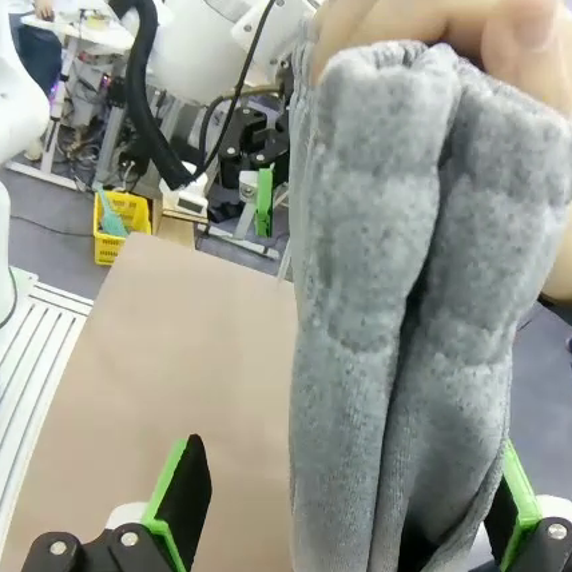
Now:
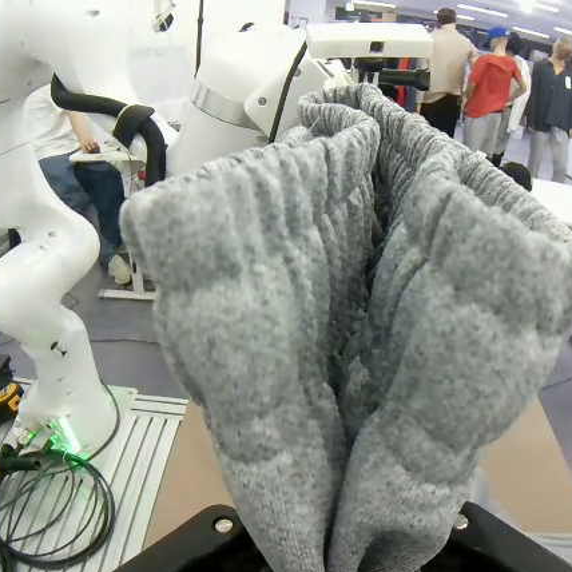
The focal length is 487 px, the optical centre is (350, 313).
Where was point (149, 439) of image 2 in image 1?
[40, 330]
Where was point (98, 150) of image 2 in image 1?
[52, 18]
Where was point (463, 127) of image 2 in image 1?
hidden
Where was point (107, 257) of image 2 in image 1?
hidden
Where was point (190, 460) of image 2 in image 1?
[90, 363]
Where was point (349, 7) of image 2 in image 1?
out of view
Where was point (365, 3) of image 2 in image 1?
out of view
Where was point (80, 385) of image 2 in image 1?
out of view
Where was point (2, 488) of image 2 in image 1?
out of view
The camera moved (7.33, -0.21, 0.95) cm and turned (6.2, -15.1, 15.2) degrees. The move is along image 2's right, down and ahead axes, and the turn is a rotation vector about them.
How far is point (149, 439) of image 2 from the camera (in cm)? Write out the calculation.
Same point in image 1: (40, 330)
Lens distortion: too large to triangulate
Estimated depth ~ 82.4 cm
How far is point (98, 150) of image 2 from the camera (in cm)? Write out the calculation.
Same point in image 1: (52, 18)
Lens distortion: too large to triangulate
Estimated depth ~ 205.7 cm
